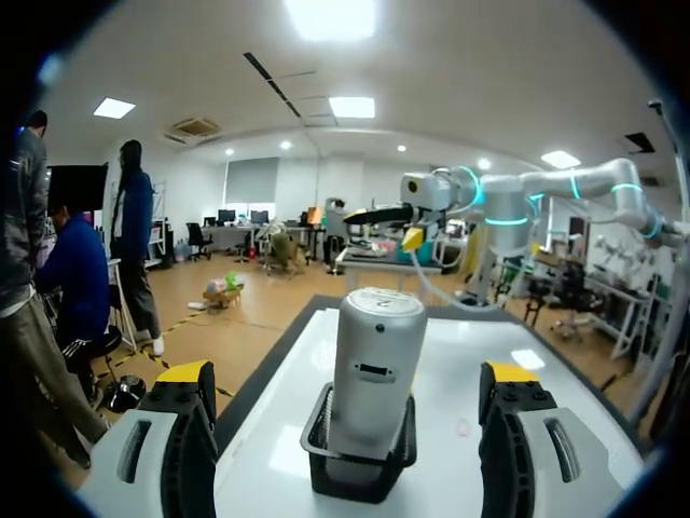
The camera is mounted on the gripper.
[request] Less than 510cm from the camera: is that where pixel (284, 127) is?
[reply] yes
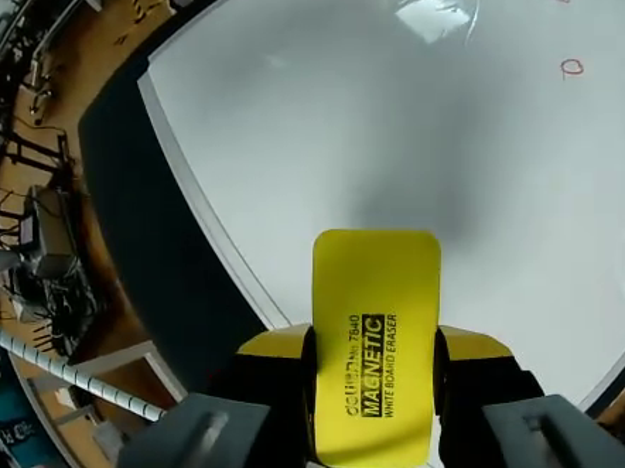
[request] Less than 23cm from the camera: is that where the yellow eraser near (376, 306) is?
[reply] yes
